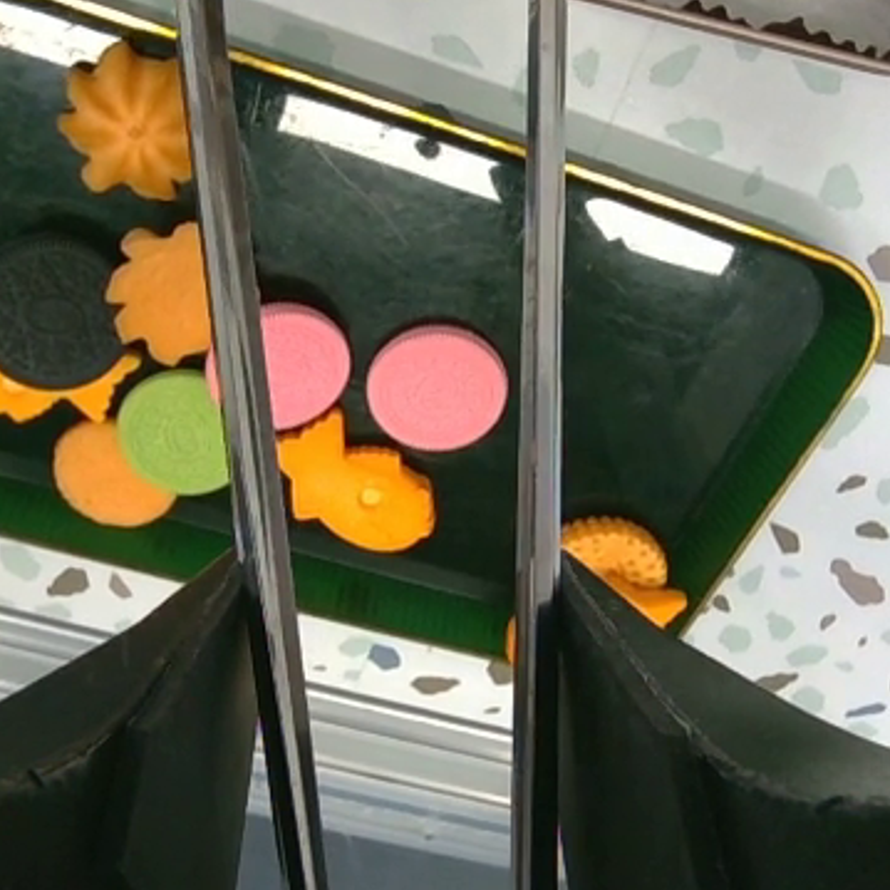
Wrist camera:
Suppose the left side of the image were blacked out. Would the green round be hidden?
yes
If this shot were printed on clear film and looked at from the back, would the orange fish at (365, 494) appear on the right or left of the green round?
left
